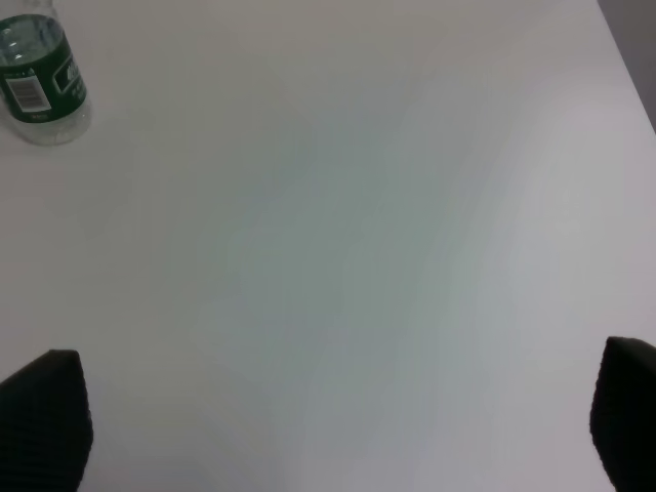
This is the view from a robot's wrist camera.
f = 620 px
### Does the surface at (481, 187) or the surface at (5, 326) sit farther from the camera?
The surface at (481, 187).

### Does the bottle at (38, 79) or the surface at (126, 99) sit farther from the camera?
The surface at (126, 99).

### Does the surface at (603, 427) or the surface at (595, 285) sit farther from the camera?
The surface at (595, 285).

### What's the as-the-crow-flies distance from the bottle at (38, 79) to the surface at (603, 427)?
About 365 mm.

